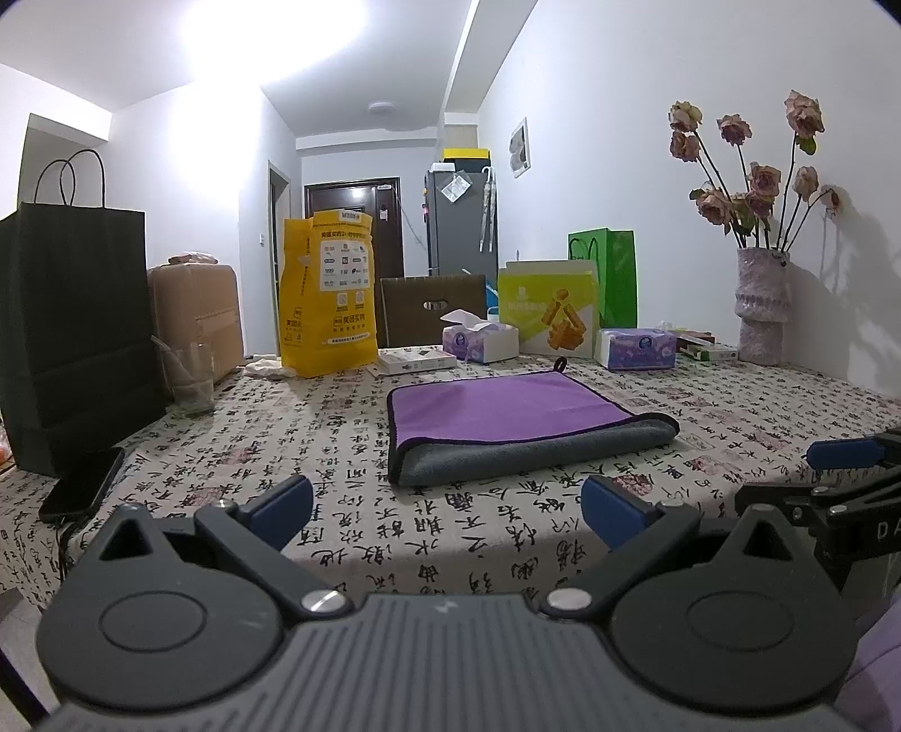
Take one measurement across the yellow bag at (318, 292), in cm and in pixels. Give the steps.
Actual span ~ 18.9 cm
Opposite edges: (278, 294), (375, 291)
Span in the image = sqrt((375 - 278)**2 + (294 - 291)**2) = 97 px
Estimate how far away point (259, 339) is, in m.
3.098
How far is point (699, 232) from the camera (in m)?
0.980
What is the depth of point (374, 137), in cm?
422.8
